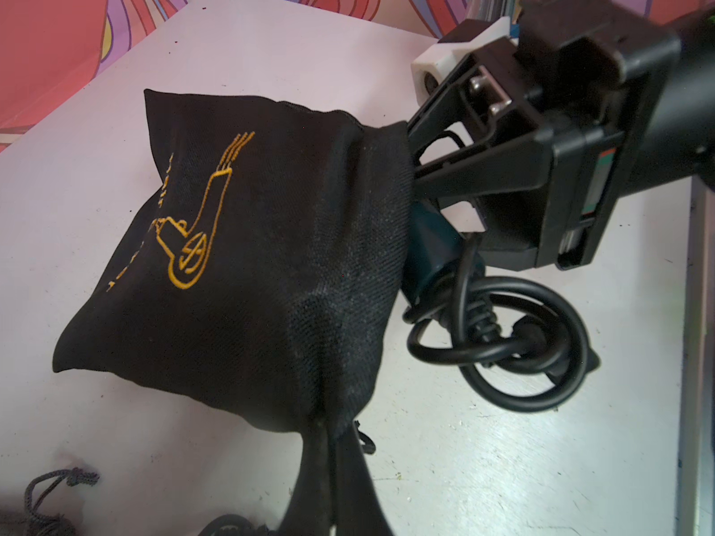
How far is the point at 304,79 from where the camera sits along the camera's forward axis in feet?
1.262

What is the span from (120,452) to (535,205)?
0.299 meters

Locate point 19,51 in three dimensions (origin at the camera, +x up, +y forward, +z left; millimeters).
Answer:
(252, 332, 420)

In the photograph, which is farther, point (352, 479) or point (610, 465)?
point (610, 465)

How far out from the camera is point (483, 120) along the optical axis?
0.129 m

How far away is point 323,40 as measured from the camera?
1.387ft

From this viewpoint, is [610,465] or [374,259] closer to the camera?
[374,259]

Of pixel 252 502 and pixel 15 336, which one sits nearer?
pixel 252 502

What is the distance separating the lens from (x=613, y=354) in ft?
0.824

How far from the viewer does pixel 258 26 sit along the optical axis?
17.24 inches

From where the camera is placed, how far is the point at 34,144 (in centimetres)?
32.7

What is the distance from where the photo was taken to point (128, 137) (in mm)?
336

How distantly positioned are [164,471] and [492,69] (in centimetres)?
29.3

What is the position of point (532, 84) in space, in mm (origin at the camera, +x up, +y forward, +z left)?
(60, 110, -60)

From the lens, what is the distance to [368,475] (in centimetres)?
7.2

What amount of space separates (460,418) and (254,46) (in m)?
0.495

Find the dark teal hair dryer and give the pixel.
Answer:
(429,250)

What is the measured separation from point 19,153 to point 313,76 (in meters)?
0.369
